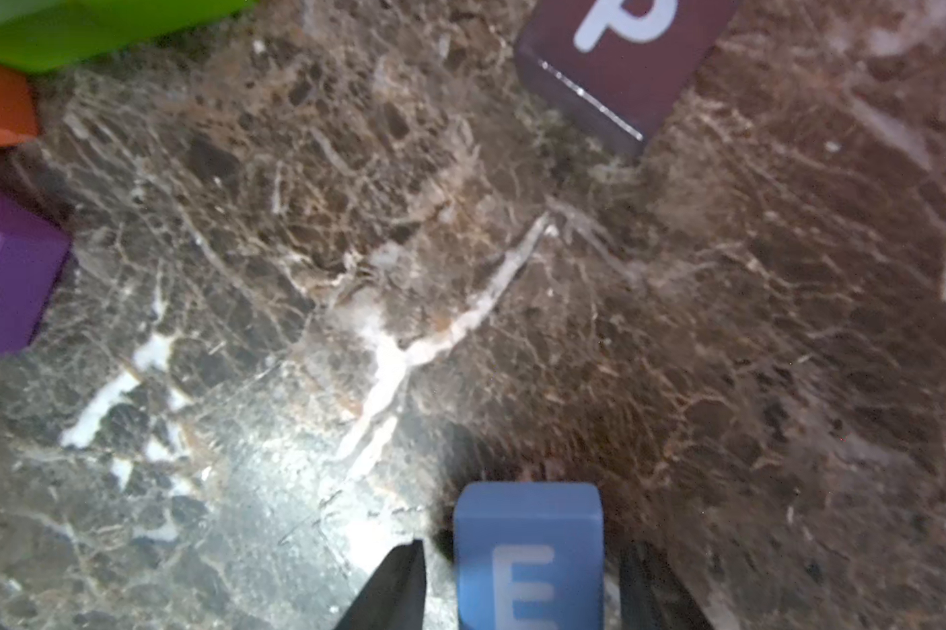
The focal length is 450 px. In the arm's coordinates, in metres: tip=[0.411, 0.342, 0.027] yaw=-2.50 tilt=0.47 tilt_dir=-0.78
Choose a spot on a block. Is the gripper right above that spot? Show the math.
Block: at (528, 528)
Going straight down, the gripper lands at: (517, 569)
Offset right in the image ≈ 0.003 m
Offset up in the image ≈ 0.012 m
Image right, in the arm's axes = (cos(yaw), sin(yaw)) = (cos(-2.50), sin(-2.50)) = (-0.801, -0.598)
Image up, in the arm's axes = (-sin(yaw), cos(yaw)) = (0.598, -0.801)
Move = offset right × image right + offset up × image up = 0.003 × (-0.801, -0.598) + 0.012 × (0.598, -0.801) = (0.005, -0.011) m
Target = tip + move = (0.411, 0.342) + (0.005, -0.011) = (0.416, 0.331) m
Length of the move = √(0.005² + (-0.011)²) = 0.012 m
Lined up (within 0.02 m)? 0.012 < 0.02, so yes
